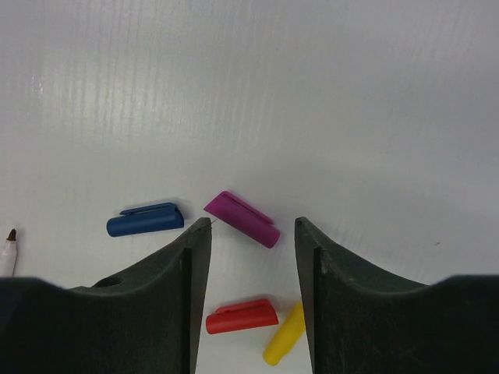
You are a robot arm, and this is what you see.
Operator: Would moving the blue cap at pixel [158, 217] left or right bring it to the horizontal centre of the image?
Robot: Right
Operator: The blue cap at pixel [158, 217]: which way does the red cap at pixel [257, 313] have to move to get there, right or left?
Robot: Left
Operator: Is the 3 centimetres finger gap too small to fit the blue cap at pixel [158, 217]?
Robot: No
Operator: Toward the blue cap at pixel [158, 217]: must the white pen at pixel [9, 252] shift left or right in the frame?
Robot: Right
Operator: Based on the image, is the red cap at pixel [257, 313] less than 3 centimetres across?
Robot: Yes
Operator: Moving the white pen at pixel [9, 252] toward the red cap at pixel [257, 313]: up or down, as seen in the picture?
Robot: Down
